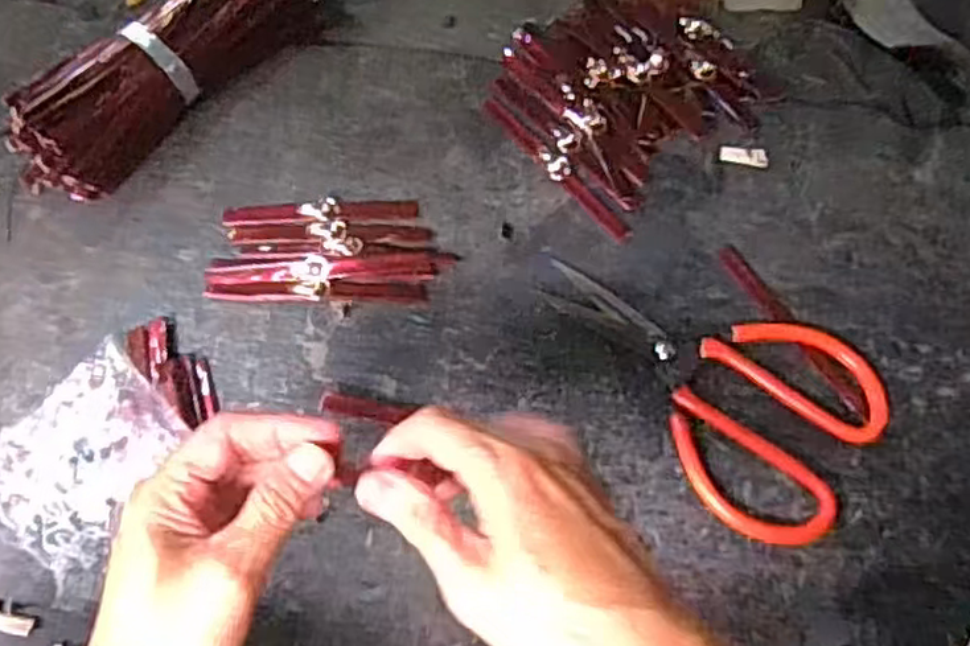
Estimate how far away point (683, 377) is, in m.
0.547
